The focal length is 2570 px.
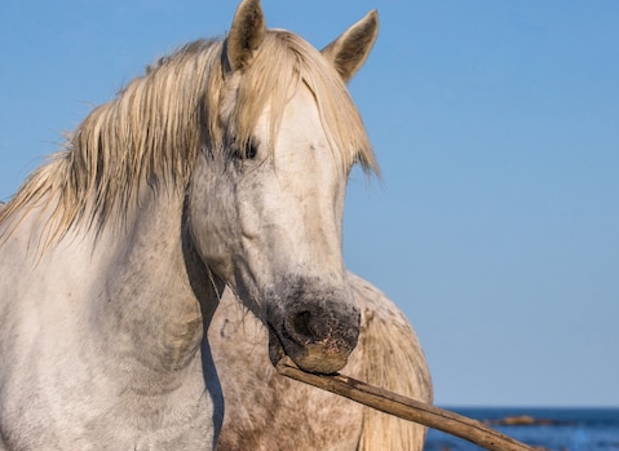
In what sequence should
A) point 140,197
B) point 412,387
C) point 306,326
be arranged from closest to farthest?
point 306,326 → point 140,197 → point 412,387

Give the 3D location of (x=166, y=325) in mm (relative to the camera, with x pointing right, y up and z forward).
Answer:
(-434, -301, 7787)

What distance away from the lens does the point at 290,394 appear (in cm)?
1036

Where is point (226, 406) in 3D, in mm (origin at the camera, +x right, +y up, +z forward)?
(-335, -733, 10423)

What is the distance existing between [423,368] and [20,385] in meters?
3.24

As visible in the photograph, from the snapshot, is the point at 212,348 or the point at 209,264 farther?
the point at 212,348

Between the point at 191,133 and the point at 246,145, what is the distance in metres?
0.57

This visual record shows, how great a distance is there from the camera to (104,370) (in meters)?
7.78

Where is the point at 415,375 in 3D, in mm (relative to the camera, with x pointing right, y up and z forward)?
(431, -610, 10481)

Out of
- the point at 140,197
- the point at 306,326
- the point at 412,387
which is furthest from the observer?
the point at 412,387

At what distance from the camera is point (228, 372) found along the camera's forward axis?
34.2 feet

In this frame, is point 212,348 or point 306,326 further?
point 212,348

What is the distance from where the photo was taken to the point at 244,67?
732 cm

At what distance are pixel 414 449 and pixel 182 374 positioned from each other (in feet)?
8.12

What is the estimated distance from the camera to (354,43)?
8036 mm

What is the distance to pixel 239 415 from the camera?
410 inches

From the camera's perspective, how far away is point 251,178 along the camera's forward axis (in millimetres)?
7046

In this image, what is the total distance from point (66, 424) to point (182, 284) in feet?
1.81

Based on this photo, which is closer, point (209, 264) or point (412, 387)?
point (209, 264)

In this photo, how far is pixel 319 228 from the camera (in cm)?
693

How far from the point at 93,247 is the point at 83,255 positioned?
0.13ft

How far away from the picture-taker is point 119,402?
7780 mm

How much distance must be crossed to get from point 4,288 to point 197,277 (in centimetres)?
72
